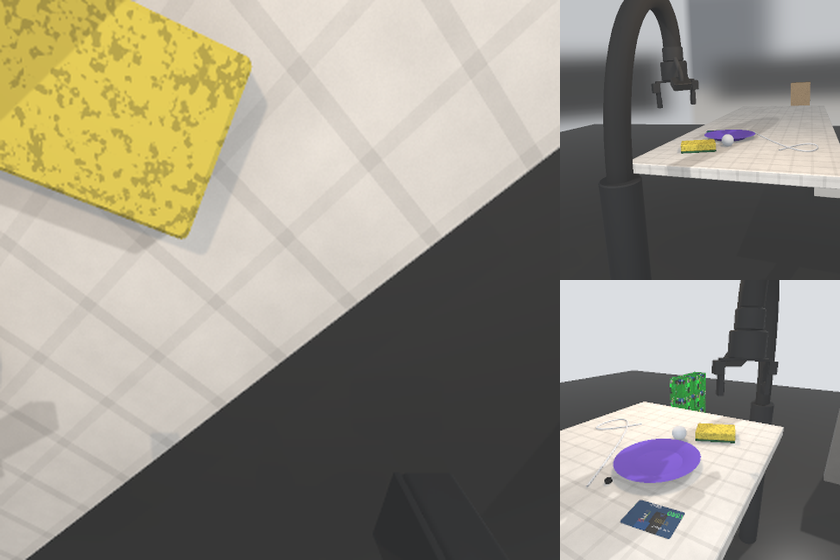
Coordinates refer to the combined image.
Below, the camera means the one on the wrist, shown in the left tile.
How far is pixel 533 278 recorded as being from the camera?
1.07 m

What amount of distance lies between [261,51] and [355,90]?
0.134 ft

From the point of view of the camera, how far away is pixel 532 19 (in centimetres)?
19.0

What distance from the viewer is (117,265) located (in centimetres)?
20.2

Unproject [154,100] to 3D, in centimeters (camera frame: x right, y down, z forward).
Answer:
(-4.7, -6.4, 15.3)

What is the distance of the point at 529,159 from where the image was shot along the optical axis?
0.697 ft

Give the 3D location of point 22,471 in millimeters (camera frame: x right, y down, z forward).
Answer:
(-180, 134, 249)

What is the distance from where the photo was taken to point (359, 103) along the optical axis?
191 mm

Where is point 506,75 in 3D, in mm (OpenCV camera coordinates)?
(86, -78, 197)

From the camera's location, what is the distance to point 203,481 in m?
1.22

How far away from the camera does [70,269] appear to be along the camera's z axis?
0.20m

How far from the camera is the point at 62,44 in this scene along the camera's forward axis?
0.465ft

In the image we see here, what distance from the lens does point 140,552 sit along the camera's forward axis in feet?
4.39
